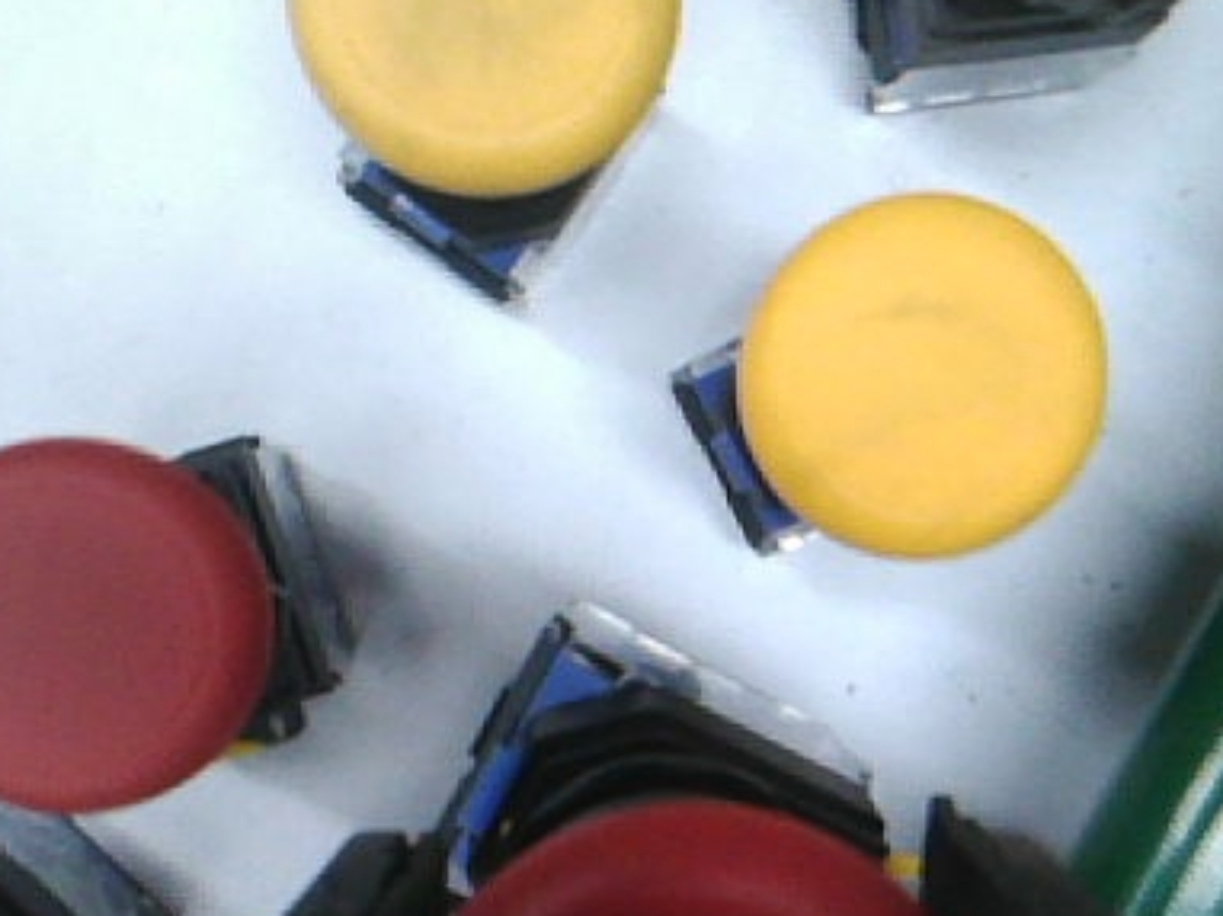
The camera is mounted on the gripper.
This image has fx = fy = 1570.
Can I get the width of the yellow-capped button @ (920, 353), in centimeters? Answer in a sentence.
A grasp on the yellow-capped button @ (920, 353) requires a jaw opening of about 3.7 cm.
What's the range from the camera to the yellow-capped button @ (920, 353), in centimeters? Answer in a sentence.
The distance between the camera and the yellow-capped button @ (920, 353) comes out to 16.1 cm.
